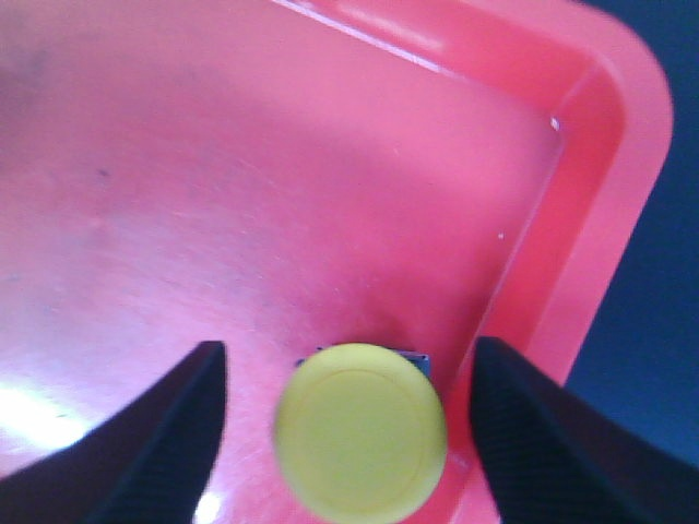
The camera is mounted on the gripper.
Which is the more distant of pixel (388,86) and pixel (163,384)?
pixel (388,86)
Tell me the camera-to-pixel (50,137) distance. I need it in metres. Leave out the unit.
0.226
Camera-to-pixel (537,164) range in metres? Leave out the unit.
0.210
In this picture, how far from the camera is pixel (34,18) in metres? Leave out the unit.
0.235
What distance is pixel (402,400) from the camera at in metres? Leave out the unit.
0.123
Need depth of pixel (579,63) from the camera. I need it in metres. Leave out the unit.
0.186
